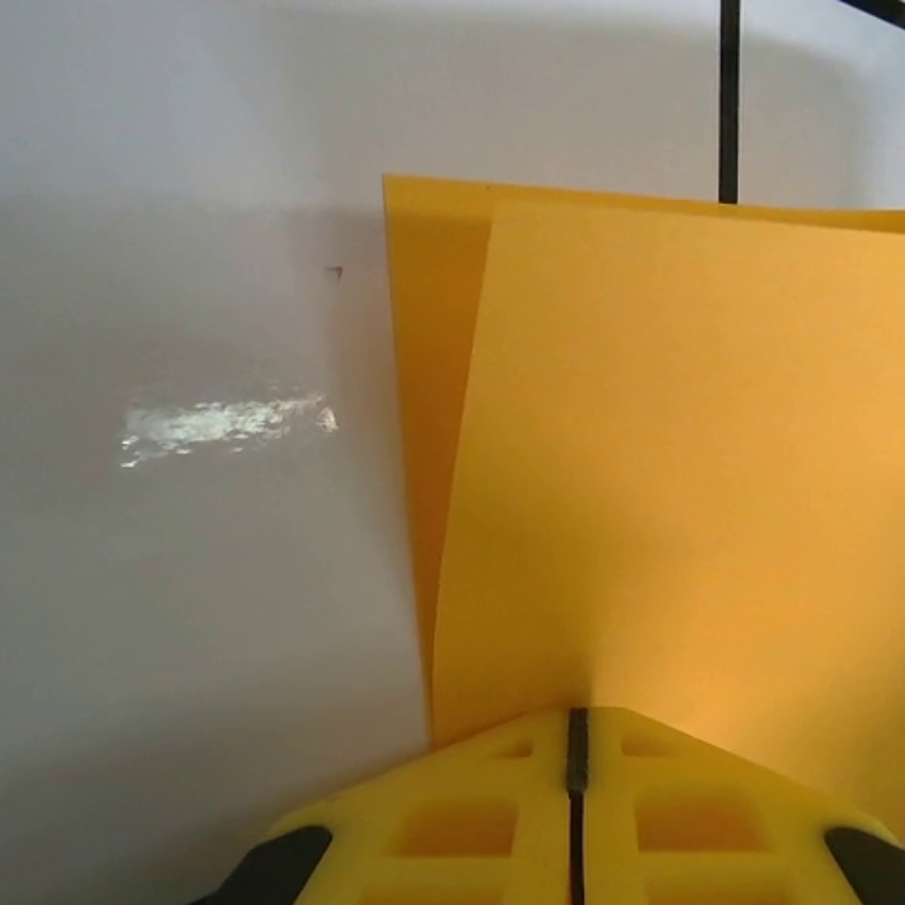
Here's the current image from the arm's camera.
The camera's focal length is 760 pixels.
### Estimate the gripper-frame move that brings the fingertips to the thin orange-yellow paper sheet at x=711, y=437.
1.6 cm right; 3.4 cm up; 1.6 cm forward

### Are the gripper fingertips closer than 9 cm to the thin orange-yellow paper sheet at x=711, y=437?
yes

